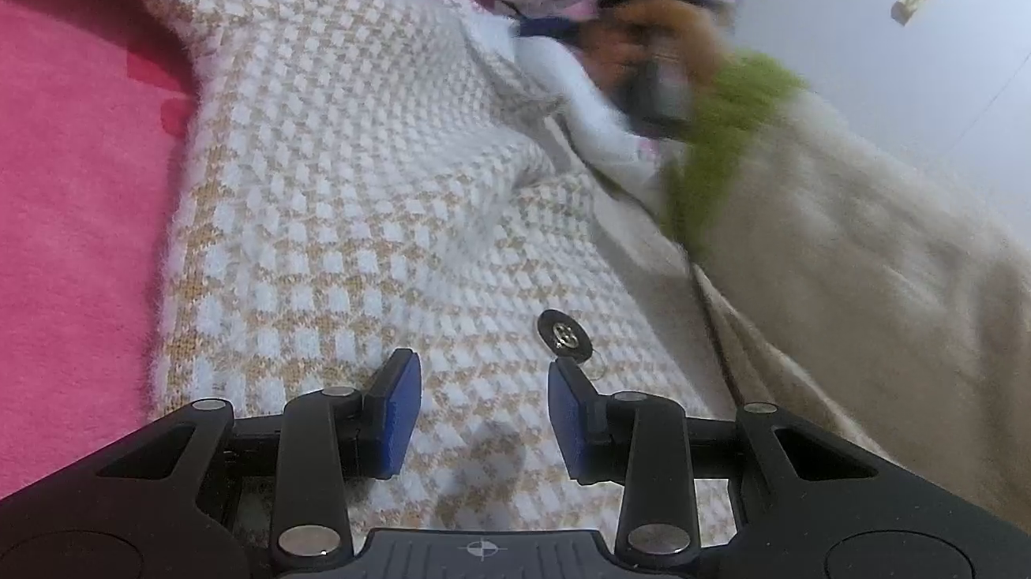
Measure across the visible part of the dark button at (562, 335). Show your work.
Actual size: about 2.7 cm
Edges: (542, 313), (585, 361)
Size in the image = sqrt((585 - 542)^2 + (361 - 313)^2) = 64 px
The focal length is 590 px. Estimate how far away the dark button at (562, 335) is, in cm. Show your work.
Depth = focal length * actual size / size in the image = 590 * 2.7 / 64 = 24.9 cm
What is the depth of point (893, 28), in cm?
139.0
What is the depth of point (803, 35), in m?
1.596
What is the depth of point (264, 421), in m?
0.098
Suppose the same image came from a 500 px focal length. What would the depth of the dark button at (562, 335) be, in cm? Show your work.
Depth = focal length * actual size / size in the image = 500 * 2.7 / 64 = 21.1 cm
